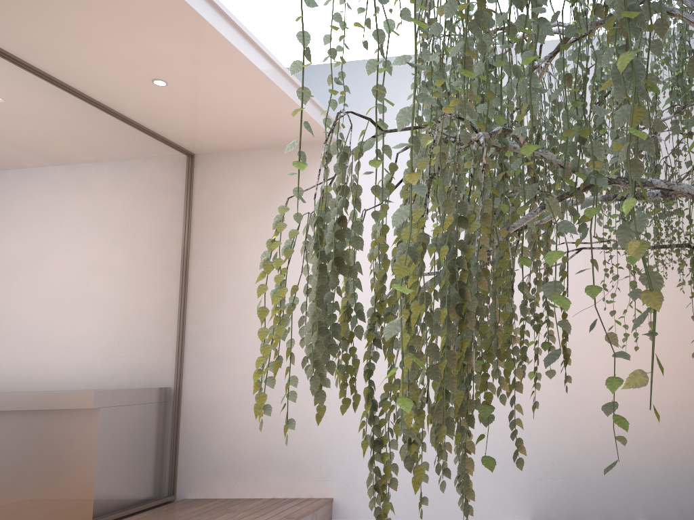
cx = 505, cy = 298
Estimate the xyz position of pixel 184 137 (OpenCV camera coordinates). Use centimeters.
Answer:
(-224, -111, 391)

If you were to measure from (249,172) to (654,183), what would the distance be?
12.3 ft

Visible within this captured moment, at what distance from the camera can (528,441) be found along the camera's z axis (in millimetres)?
3649

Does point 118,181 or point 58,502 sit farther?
point 118,181

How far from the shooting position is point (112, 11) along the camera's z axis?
2.55 m

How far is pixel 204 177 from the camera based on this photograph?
13.7ft

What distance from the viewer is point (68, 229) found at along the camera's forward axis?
10.4 feet

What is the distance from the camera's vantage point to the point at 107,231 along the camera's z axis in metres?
3.41

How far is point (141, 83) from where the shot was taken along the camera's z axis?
3181 mm

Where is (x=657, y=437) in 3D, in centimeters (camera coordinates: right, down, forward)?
(95, 87, 355)

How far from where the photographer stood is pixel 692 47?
3813mm

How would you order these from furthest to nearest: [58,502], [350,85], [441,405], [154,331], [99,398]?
[350,85]
[154,331]
[99,398]
[58,502]
[441,405]

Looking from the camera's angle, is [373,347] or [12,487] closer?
[373,347]

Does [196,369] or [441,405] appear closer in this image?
[441,405]

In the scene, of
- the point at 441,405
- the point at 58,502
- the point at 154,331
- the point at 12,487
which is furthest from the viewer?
the point at 154,331

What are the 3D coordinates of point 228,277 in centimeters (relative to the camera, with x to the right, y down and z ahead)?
(-199, -15, 405)

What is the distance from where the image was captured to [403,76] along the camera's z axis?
4060 millimetres

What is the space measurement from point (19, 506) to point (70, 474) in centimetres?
29

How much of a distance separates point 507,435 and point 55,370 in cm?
256

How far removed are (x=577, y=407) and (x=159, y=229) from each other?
120 inches

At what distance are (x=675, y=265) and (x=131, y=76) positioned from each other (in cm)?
335

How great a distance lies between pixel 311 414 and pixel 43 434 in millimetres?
1408

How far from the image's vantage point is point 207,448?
392cm
